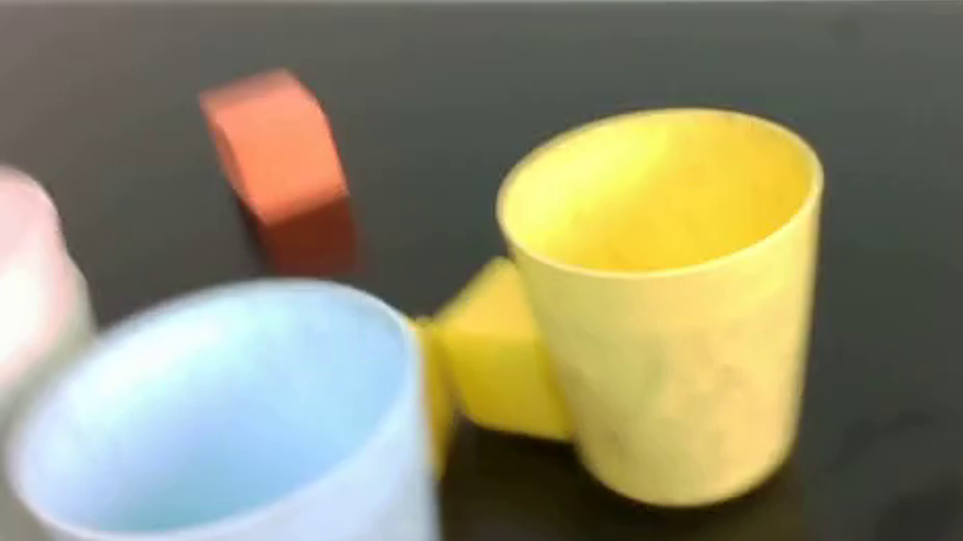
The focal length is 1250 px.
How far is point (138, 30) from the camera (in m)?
0.595
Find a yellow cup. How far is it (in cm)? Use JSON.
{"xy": [662, 225], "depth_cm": 33.6}
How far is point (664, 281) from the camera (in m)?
0.263
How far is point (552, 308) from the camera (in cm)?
27.9
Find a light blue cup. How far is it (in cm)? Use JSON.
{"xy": [223, 469], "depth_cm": 27.7}
